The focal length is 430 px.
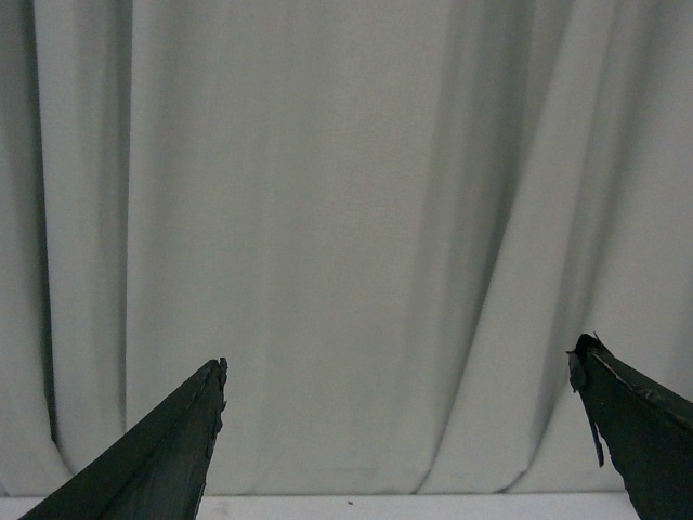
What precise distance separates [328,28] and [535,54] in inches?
6.83

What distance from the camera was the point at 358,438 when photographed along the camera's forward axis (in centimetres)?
47.9

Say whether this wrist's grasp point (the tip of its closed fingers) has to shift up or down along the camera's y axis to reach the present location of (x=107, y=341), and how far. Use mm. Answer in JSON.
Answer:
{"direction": "down", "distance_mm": 49}

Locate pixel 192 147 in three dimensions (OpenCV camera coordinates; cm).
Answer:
(-12.7, -9.6, 35.3)

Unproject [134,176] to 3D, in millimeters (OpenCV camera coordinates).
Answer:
(-171, -72, 345)

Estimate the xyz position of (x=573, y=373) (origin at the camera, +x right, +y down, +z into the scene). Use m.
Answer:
(0.055, 0.026, 0.103)

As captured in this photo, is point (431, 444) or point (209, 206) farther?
point (431, 444)

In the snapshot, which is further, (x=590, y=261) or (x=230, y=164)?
(x=590, y=261)

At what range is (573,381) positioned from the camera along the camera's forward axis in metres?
0.10

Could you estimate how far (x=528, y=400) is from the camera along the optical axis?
47.0 cm

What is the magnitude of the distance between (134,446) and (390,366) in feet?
1.27

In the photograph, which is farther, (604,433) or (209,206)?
(209,206)

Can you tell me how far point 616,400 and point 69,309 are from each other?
0.42m

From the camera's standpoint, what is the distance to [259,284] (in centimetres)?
40.1

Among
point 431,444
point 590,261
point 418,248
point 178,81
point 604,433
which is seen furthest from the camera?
point 431,444

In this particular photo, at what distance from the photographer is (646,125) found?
381 mm

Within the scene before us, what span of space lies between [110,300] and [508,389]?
0.41m

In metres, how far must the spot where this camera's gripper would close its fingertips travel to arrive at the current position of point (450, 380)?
0.39

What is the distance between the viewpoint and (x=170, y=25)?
32.1cm

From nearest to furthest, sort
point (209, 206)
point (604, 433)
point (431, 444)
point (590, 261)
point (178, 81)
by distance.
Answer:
point (604, 433), point (178, 81), point (209, 206), point (590, 261), point (431, 444)

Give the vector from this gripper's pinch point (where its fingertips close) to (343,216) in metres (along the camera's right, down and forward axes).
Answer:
(-0.011, -0.065, 0.279)

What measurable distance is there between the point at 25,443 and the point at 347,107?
459 mm

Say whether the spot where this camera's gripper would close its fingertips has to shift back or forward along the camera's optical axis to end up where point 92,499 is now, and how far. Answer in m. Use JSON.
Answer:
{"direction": "back", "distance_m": 0.038}

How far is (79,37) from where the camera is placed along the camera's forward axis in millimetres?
311

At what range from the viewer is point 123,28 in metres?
0.33

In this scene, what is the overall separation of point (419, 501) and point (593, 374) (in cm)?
51.1

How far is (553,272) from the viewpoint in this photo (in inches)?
16.27
